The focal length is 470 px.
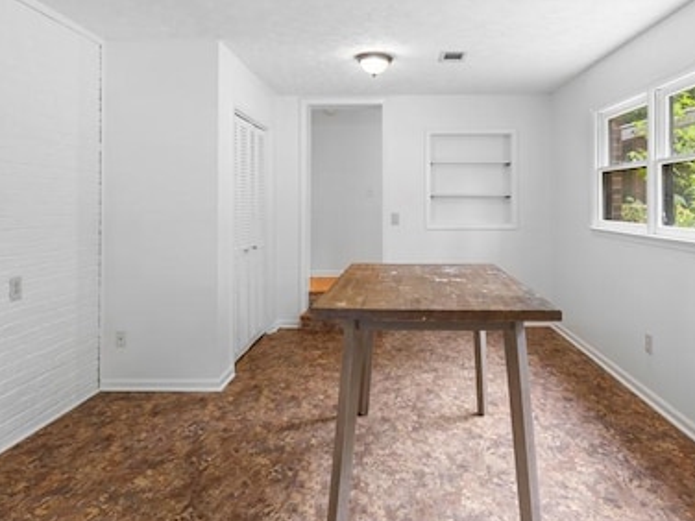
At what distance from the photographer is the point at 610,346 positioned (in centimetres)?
339

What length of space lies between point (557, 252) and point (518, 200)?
643 millimetres

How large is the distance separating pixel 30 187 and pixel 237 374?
1.79m

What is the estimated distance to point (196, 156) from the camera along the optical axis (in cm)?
319

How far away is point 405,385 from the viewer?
10.9ft

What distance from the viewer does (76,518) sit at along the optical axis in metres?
2.12

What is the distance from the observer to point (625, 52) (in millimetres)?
2943

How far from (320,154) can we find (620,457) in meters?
5.64

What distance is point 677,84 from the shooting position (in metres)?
2.52

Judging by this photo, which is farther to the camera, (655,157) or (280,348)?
(280,348)

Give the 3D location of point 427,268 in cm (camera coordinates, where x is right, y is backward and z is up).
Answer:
(49, -277, -3)

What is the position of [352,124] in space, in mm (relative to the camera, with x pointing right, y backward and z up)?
(106, -6871, 2070)

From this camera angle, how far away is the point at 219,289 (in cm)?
331

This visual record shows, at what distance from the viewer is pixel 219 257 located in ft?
10.8

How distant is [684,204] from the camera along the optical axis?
259 cm

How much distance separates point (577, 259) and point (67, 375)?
387cm

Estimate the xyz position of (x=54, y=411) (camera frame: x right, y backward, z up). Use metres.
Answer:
(-1.66, -3.05, -0.83)

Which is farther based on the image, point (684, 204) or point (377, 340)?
point (377, 340)

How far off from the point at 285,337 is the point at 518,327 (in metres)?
3.20

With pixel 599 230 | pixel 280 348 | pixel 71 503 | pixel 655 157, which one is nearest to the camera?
pixel 71 503

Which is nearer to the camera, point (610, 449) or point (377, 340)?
point (610, 449)

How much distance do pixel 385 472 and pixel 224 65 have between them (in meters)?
2.68

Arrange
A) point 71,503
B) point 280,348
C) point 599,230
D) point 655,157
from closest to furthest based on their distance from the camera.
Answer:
point 71,503 < point 655,157 < point 599,230 < point 280,348
